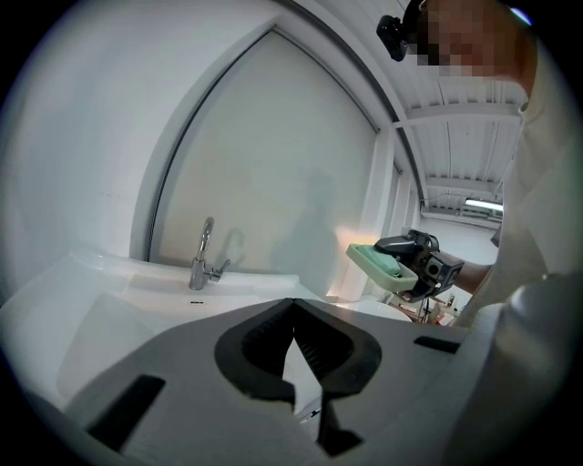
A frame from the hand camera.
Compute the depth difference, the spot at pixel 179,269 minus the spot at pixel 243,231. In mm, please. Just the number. -268
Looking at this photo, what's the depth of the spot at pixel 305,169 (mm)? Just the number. 833
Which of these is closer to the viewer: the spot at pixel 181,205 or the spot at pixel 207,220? spot at pixel 207,220
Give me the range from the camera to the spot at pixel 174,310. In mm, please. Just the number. 311
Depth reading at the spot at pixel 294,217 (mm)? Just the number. 844
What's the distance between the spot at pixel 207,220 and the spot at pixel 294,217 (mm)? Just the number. 577
